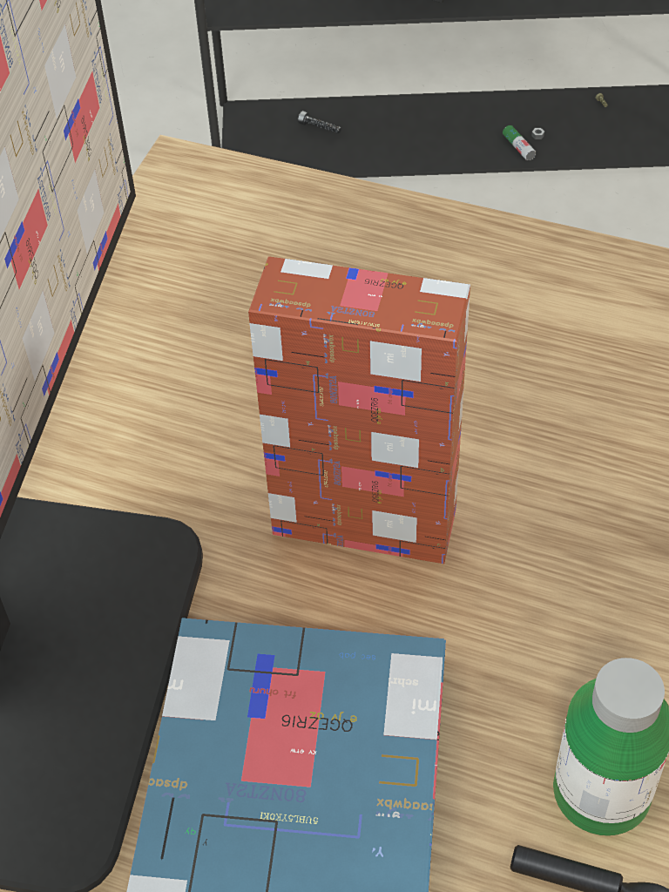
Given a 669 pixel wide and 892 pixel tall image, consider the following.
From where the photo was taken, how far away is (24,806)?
706 millimetres

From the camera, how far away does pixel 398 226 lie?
0.97 metres

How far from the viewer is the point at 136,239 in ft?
3.17

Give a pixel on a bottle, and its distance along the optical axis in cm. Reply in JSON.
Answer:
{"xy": [613, 748], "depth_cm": 64.0}

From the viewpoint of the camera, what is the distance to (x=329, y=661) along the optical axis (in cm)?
73.4

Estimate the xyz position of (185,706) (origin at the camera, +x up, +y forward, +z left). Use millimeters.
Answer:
(-130, 720, 74)

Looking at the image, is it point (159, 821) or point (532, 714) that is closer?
point (159, 821)

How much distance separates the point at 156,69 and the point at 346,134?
1.151 feet

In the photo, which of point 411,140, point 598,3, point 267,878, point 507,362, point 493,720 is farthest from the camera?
point 411,140

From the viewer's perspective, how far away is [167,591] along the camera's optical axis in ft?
2.56

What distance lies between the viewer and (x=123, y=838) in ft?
2.30

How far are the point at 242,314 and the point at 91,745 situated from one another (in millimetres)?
312

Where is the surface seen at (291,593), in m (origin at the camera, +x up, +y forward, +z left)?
(-0.081, 0.789, 0.024)

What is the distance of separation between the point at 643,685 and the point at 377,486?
0.609ft

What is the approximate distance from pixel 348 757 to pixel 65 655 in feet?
0.54

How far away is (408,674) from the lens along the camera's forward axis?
0.73 metres

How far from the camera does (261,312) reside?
669mm

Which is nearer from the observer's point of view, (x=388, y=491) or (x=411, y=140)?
(x=388, y=491)
